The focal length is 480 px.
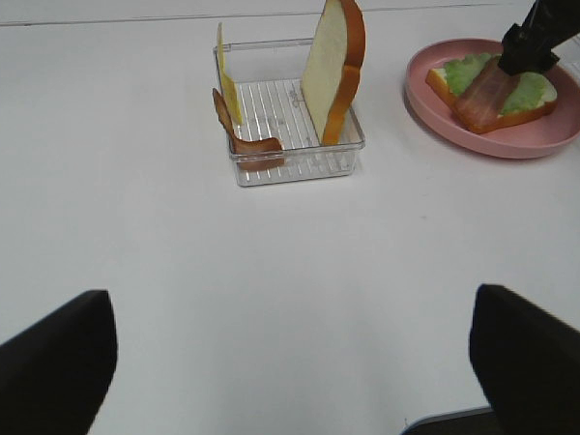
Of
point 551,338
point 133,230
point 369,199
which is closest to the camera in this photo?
point 551,338

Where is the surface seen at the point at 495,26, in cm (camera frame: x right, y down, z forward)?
(30.5, -28.4, 70.1)

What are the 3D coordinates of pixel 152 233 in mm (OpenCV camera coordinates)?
(-126, 14, 441)

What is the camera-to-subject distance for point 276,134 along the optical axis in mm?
533

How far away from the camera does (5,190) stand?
0.463m

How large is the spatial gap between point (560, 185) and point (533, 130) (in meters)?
0.078

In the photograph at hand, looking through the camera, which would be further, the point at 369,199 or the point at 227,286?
the point at 369,199

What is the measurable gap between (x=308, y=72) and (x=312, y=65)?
13 millimetres

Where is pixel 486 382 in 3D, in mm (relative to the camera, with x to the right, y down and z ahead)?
(47, 39, 115)

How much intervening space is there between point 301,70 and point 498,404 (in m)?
0.533

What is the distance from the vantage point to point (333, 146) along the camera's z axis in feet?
1.508

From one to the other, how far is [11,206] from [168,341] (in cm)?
21.1

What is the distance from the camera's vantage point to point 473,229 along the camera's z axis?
46.1 centimetres

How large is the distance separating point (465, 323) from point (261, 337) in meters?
0.168

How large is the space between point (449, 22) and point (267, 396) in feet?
1.970

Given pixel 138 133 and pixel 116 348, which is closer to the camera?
pixel 116 348

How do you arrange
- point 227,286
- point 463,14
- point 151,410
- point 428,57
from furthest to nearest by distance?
point 463,14 → point 428,57 → point 227,286 → point 151,410

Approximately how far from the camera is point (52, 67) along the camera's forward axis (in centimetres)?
58.8

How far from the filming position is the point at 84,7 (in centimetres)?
67.8

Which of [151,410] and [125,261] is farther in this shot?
[125,261]

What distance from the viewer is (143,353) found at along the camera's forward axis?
0.372 m

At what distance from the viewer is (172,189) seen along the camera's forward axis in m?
0.474

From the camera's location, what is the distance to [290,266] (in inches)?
16.76
